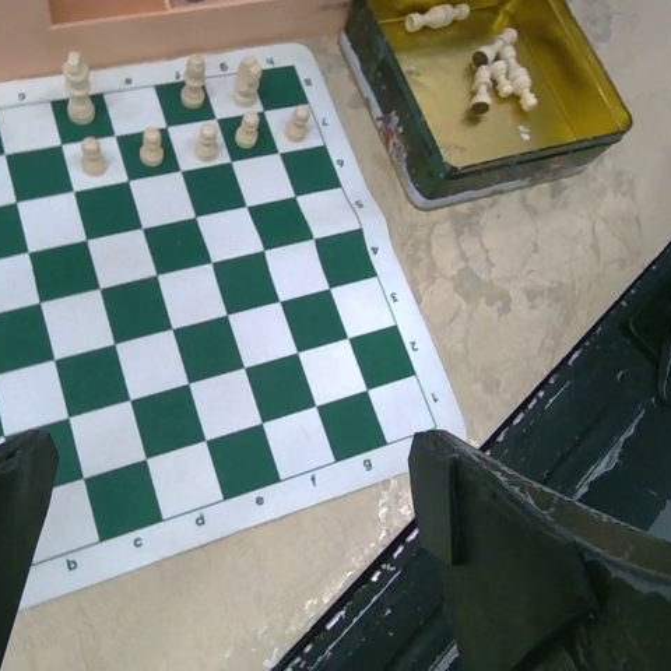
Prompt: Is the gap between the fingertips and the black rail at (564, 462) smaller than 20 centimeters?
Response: no

